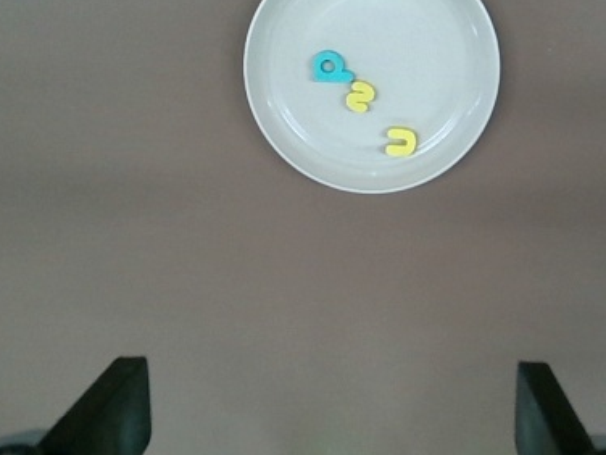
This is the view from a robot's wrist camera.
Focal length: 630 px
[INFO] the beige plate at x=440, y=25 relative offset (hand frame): Right: 6.2 cm, then up: 11.7 cm, then forward: 33.9 cm.
